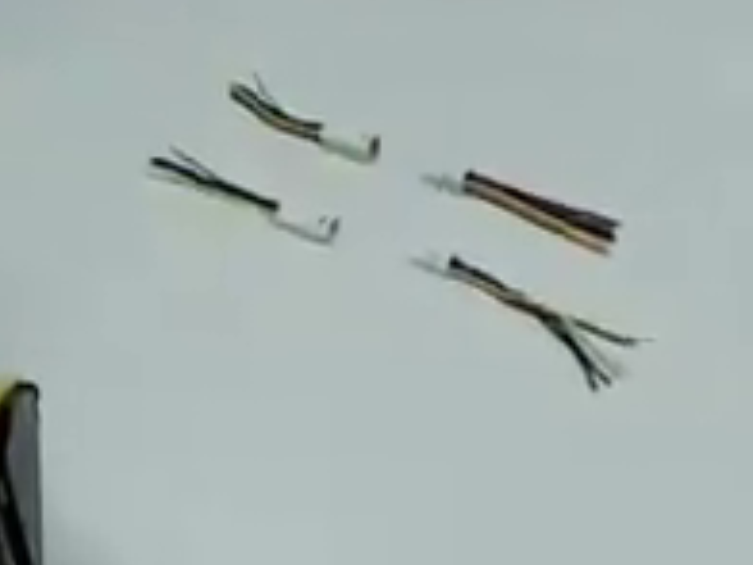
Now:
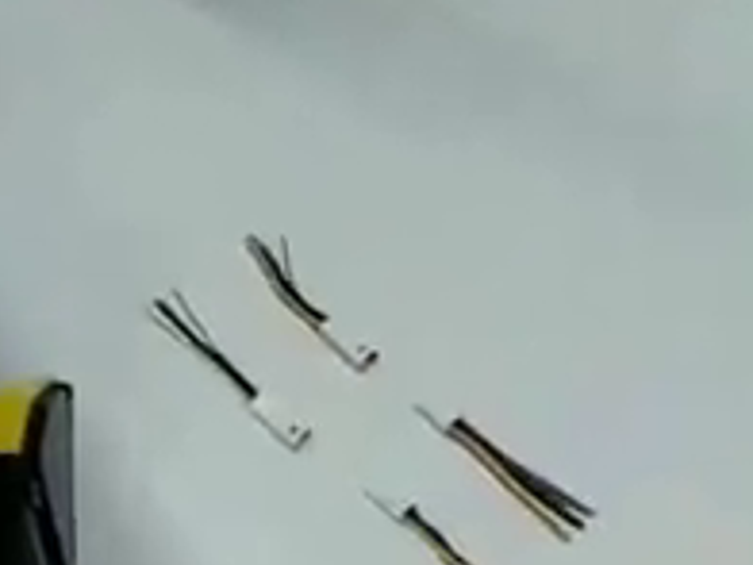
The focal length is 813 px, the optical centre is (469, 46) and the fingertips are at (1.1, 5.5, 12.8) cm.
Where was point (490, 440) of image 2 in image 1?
[503, 183]
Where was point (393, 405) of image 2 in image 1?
[406, 182]
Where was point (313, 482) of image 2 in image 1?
[351, 263]
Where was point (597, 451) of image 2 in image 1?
[609, 174]
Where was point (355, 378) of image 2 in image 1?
[364, 169]
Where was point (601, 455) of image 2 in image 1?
[614, 177]
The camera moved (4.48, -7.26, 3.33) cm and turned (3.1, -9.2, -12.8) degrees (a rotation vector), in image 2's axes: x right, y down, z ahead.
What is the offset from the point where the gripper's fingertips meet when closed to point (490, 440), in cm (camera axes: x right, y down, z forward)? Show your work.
In image 1: (503, 183)
Lens distortion: too large to triangulate
Depth by eye ≈ 29.7 cm
Right of the camera ≈ 0.8 cm
Down from the camera ≈ 15.7 cm
From the fingertips = (right, down, depth) - fingertips = (0.8, 15.7, 29.7) - (1.1, 5.5, 12.8) = (-0.3, 10.2, 16.9) cm
Would closing now pinch that exact spot? no
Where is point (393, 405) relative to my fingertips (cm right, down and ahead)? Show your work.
In image 1: (406, 182)
Lens distortion: too large to triangulate
Depth by eye ≈ 30.9 cm
Right of the camera ≈ -3.1 cm
Down from the camera ≈ 14.7 cm
From the fingertips = (right, down, depth) - fingertips = (-3.1, 14.7, 30.9) - (1.1, 5.5, 12.8) = (-4.2, 9.2, 18.1) cm
Would closing now pinch that exact spot? no
